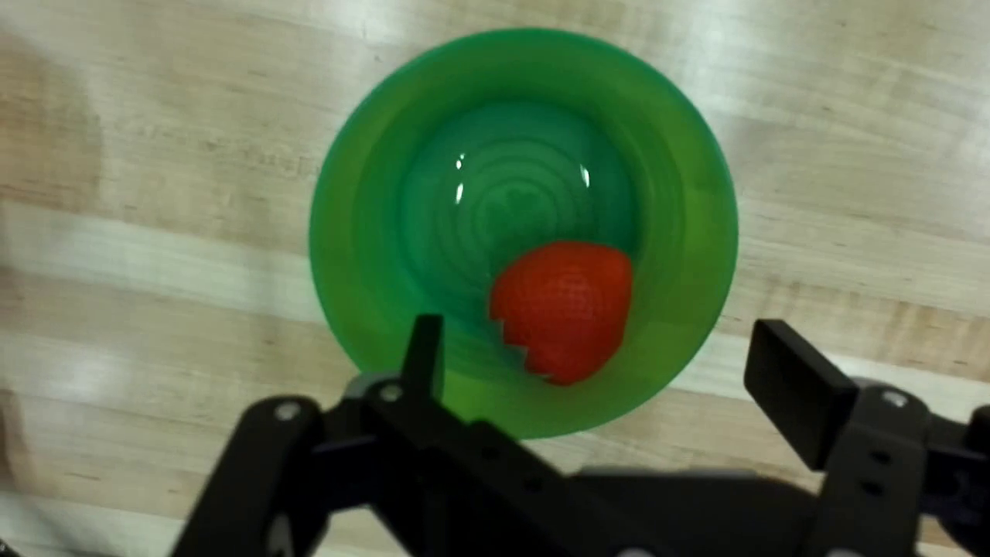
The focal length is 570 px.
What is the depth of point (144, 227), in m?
0.207
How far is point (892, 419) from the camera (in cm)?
10.7
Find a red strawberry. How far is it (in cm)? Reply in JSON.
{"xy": [568, 305], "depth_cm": 16.9}
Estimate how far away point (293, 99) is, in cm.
19.2
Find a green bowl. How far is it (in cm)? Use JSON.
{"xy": [519, 182], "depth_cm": 19.4}
